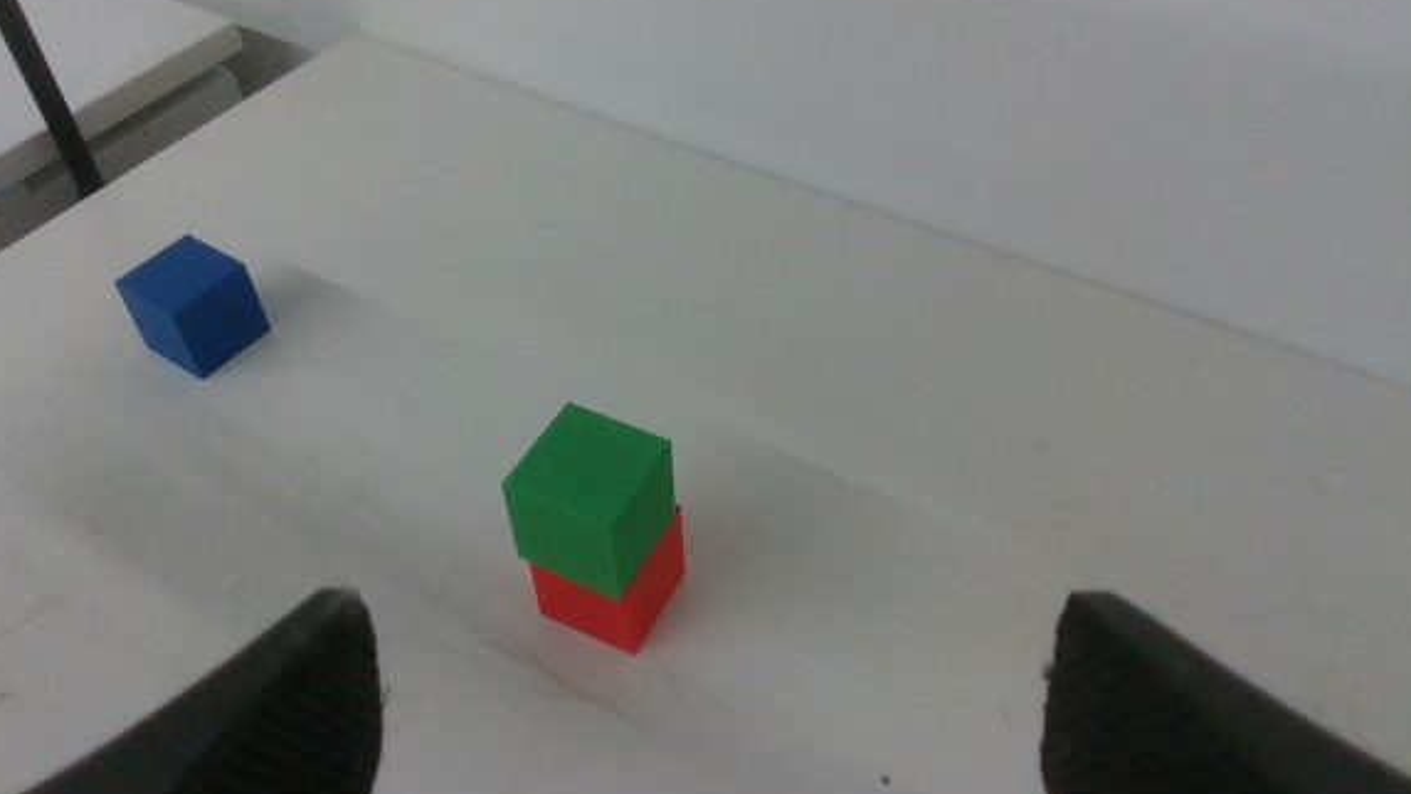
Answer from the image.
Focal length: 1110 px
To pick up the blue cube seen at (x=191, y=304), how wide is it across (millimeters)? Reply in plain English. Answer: Somewhere near 74 mm.
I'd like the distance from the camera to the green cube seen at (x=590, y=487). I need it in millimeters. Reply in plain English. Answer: It's roughly 443 mm from the lens.
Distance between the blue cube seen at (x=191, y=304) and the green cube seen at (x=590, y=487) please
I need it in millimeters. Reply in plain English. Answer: Estimated: 276 mm.
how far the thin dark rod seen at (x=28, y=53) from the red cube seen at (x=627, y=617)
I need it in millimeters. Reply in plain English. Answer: That's roughly 567 mm.
